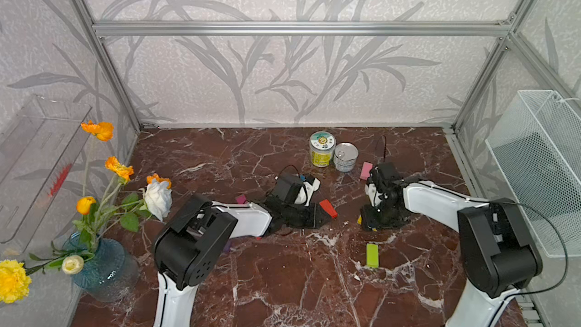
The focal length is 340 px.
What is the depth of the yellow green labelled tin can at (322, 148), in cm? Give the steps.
Opposite edges: (322, 129), (322, 168)
Real size ~ 12.6 cm
Size in pixels = 168 - 129 = 39 px
Distance = focal length * real size / size in pixels = 340 * 12.6 / 39 = 109.8 cm
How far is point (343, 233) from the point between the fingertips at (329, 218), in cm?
6.4
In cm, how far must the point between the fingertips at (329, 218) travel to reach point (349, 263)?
12.9
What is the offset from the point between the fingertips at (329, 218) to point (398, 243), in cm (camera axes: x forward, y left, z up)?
-0.2, -19.2, -6.9
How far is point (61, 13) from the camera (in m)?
0.857
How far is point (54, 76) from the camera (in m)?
0.839
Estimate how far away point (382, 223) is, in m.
0.868
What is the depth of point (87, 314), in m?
0.832
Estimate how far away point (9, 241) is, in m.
0.548
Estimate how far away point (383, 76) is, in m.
1.123
